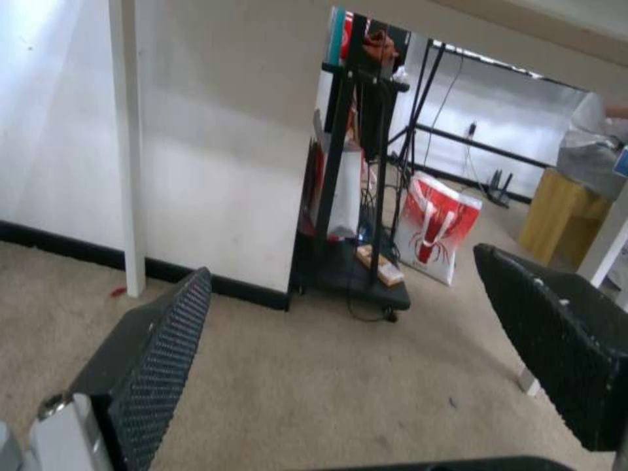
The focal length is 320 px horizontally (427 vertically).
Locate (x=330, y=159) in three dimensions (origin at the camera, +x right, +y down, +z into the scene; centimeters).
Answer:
(4.7, -18.3, 93.8)

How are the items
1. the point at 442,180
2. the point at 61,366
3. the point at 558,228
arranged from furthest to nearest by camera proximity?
the point at 442,180
the point at 558,228
the point at 61,366

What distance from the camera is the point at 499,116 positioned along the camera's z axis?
270.6 centimetres

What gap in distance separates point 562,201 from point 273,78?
183.4 centimetres

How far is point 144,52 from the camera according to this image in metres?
0.741

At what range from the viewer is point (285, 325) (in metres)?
0.930

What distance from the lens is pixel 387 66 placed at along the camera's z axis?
2.958 feet

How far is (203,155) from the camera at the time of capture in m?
0.822

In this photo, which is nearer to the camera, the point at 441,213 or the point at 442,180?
the point at 441,213

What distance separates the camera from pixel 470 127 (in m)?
2.744

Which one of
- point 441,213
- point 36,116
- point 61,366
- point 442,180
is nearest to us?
point 61,366

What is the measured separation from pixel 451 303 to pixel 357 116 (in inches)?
26.02

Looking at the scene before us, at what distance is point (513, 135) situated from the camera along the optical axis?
9.045 ft

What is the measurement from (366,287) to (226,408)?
531 mm

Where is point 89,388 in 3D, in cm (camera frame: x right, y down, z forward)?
(-5.0, 2.4, 7.0)

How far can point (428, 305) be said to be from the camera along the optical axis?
1.202 metres

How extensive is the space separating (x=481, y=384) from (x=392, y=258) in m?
0.446

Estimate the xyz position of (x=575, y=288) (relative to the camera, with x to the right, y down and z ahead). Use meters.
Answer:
(0.067, 0.009, 0.080)

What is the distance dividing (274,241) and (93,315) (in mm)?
474

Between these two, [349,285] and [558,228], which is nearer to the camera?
[349,285]

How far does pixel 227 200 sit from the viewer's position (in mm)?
862

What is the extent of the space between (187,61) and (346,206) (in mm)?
582
